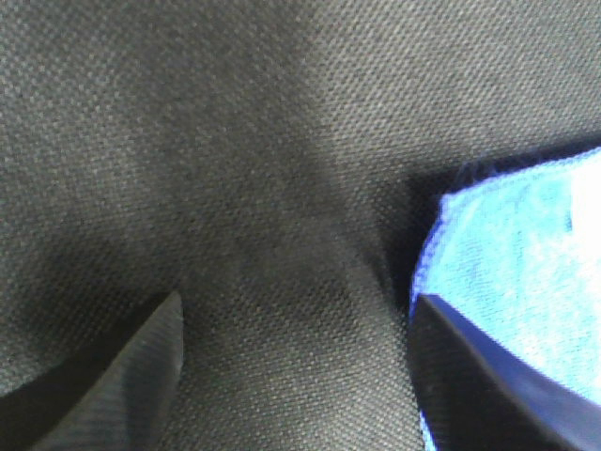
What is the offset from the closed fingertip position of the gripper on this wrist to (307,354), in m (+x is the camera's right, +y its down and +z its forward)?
(0.003, 0.012, 0.015)

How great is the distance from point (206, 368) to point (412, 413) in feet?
0.22

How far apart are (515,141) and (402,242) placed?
0.05 m

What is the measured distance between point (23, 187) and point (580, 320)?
0.17 metres

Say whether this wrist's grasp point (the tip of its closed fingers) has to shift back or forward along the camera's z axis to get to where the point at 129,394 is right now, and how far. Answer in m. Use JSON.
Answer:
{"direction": "back", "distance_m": 0.036}

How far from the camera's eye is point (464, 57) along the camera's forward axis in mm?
135

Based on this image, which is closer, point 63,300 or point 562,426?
point 562,426

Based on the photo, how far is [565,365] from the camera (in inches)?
6.10

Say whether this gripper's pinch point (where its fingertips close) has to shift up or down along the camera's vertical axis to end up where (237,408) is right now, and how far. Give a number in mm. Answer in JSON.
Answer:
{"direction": "down", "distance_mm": 26}

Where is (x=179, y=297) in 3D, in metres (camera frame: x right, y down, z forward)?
(-0.029, 0.023, 0.113)

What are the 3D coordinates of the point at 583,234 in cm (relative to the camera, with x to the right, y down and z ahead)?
(9.1, 0.9, 15.0)

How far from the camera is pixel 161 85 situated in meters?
0.12

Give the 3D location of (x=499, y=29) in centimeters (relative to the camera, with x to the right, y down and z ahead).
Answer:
(5.8, -5.1, 13.6)

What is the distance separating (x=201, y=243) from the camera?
12.4 cm

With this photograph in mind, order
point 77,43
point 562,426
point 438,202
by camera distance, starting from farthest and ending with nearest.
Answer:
point 438,202 > point 77,43 > point 562,426

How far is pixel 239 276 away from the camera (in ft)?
0.42

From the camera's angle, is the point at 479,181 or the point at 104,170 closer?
the point at 104,170

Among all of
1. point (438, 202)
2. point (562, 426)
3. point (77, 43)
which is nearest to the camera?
point (562, 426)

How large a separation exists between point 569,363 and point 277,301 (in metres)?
0.10

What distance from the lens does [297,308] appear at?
13.3 cm

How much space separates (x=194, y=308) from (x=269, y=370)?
0.094 feet

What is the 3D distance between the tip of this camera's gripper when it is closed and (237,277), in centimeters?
2.2

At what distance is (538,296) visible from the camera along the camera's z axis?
0.15m

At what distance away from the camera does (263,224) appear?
12.8 cm

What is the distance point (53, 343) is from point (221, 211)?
0.05m

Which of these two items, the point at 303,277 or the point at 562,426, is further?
the point at 303,277

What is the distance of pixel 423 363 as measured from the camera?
110 mm
